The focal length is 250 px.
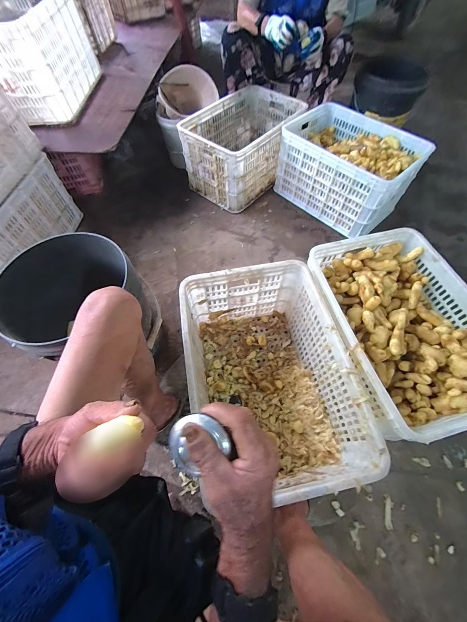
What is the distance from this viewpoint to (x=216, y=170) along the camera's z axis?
3.606 feet

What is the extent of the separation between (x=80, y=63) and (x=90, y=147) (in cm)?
52.2

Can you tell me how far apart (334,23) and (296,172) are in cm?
69.1

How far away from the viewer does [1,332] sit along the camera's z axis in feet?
1.67

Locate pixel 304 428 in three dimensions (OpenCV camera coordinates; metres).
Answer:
(0.200, 0.328, 0.696)

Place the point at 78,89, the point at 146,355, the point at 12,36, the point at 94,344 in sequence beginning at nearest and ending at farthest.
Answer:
the point at 94,344 → the point at 146,355 → the point at 12,36 → the point at 78,89

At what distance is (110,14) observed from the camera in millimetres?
1456

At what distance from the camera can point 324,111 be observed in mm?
1194

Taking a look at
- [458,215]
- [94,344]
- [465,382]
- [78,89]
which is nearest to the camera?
[94,344]

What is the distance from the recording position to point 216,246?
111.7 centimetres

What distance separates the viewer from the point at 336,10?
1112 millimetres

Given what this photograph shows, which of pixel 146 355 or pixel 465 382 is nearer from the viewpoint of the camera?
pixel 146 355

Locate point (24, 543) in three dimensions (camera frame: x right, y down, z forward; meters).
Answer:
(-0.164, 0.183, 0.195)

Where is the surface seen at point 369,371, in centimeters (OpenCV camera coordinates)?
(30.3, 13.5, 55.5)

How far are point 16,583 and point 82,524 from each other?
0.16m

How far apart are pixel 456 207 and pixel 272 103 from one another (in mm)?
1083

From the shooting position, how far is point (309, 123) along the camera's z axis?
1198 mm

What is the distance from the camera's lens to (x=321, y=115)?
3.908 ft

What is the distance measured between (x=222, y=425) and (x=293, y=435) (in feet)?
1.76

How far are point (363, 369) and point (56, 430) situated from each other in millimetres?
573

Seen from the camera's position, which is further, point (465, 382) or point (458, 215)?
point (458, 215)

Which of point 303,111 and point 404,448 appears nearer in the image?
point 404,448

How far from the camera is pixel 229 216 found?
3.967 feet
